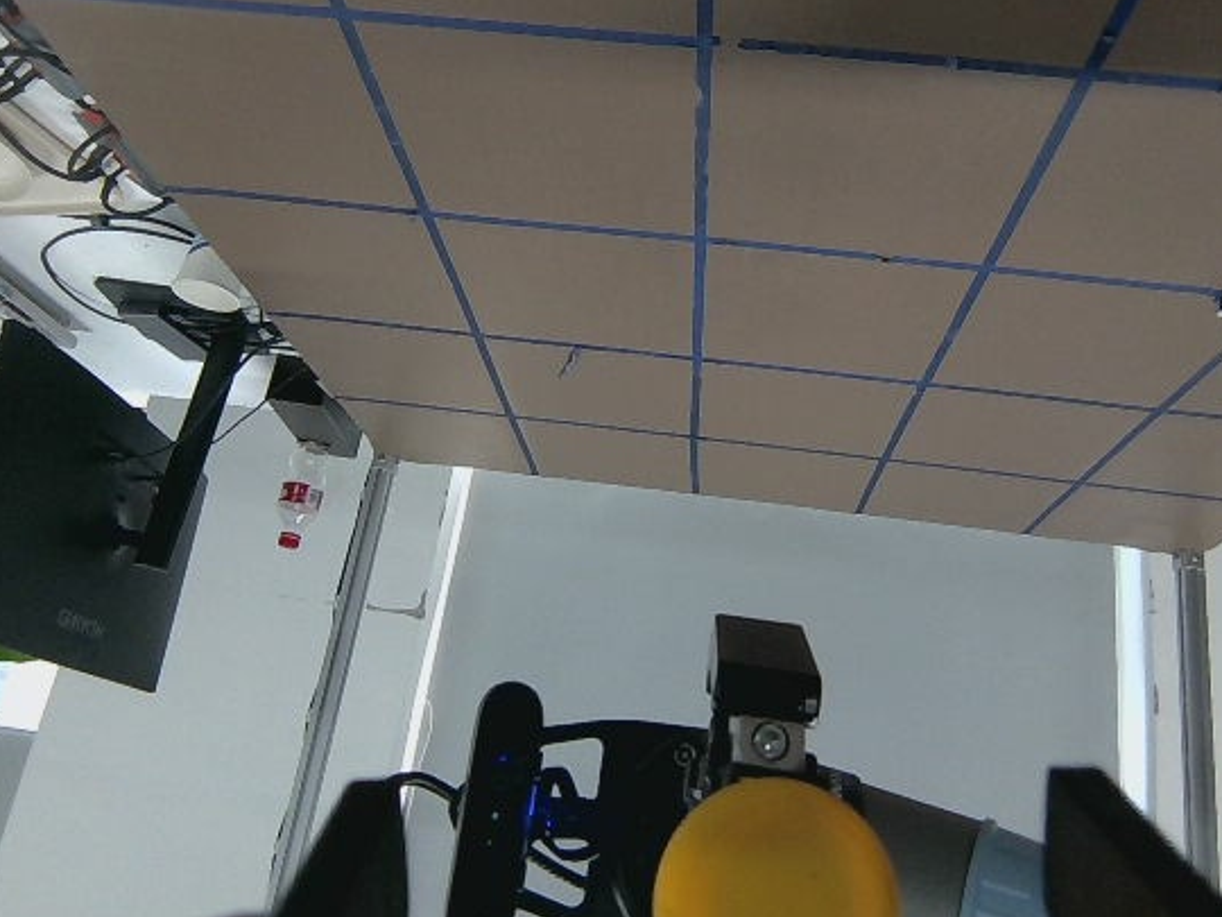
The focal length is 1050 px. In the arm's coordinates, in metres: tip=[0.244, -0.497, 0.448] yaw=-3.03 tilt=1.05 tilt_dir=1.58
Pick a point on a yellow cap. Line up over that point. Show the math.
Yellow cap: at (777, 884)
Where the gripper would land: above the image
Error right in the image ≈ 0.022 m
Error up in the image ≈ -0.111 m
Image right, in the arm's axes = (cos(yaw), sin(yaw)) = (cos(-3.03), sin(-3.03)) = (-0.994, -0.111)
Image up, in the arm's axes = (-sin(yaw), cos(yaw)) = (0.111, -0.994)
Move = error right * image right + error up * image up = 0.022 * (-0.994, -0.111) + (-0.111) * (0.111, -0.994) = (-0.034, 0.108) m
Target = tip + move = (0.244, -0.497) + (-0.034, 0.108) = (0.210, -0.389) m
Length of the move = sqrt((-0.034)^2 + 0.108^2) = 0.113 m
Lined up already (within 0.02 m)? 0.113 >= 0.02, so no
